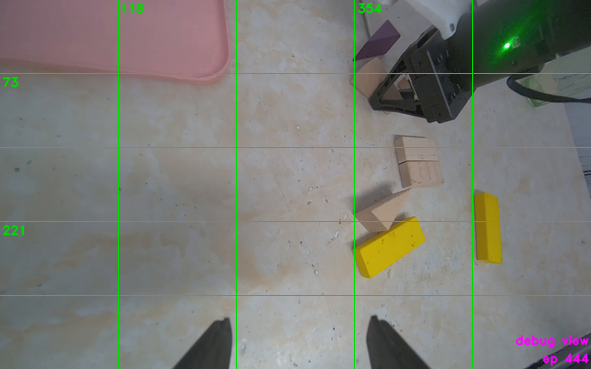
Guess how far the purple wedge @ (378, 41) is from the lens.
28.9 centimetres
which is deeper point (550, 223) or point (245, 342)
Point (550, 223)
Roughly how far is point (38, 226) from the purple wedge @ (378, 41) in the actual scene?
36.5 centimetres
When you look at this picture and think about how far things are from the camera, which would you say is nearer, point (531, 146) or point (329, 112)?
Point (329, 112)
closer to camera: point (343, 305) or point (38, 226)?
Point (38, 226)
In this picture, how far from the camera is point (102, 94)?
17.7 centimetres
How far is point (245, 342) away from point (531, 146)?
57.9 centimetres
